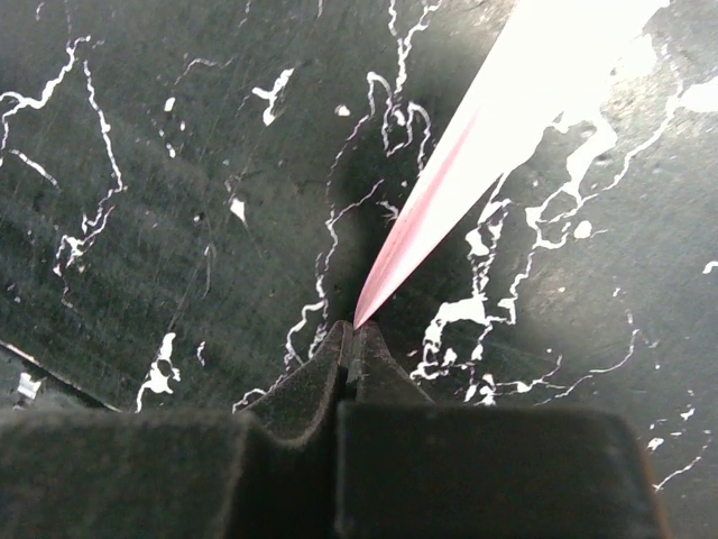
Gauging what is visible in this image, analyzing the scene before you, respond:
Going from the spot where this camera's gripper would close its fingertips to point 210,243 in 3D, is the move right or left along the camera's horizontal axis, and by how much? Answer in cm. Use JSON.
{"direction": "left", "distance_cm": 4.4}

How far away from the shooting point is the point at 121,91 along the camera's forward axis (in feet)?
0.466

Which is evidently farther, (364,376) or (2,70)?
(2,70)

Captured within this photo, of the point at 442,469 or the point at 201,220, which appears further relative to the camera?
the point at 201,220

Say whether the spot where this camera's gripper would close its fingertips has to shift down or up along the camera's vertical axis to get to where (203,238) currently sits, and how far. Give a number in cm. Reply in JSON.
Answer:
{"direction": "up", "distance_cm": 2.9}

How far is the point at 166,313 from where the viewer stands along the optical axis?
16.5cm

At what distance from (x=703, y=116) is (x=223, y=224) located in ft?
0.433

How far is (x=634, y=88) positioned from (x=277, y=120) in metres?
0.092

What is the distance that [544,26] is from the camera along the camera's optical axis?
0.115 meters

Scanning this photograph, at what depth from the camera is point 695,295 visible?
12.8 cm

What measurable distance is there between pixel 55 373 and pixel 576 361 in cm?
18.3

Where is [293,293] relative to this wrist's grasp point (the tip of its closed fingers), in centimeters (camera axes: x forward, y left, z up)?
(0.4, 1.9, 1.2)

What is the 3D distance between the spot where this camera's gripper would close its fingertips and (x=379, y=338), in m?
0.024

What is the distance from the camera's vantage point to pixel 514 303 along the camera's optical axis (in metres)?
0.140

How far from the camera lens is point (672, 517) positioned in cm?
15.3

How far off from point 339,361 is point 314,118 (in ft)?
0.220

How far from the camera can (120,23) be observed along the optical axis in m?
0.136

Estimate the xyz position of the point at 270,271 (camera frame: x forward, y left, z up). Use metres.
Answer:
(0.152, 0.027, -0.001)

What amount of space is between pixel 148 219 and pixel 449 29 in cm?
10.4

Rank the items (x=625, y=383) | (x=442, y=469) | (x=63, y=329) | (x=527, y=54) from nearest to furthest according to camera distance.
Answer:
1. (x=442, y=469)
2. (x=527, y=54)
3. (x=625, y=383)
4. (x=63, y=329)

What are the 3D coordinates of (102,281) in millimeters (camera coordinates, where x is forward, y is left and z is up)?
(166, 86, -4)

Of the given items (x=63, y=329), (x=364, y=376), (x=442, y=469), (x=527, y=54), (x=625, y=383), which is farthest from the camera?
(x=63, y=329)

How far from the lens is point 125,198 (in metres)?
0.154

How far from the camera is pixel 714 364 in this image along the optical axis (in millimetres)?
134

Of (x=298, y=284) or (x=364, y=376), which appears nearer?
(x=364, y=376)

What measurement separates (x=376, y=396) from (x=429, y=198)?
66 millimetres

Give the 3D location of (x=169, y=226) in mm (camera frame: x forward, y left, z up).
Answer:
(154, 59, 13)
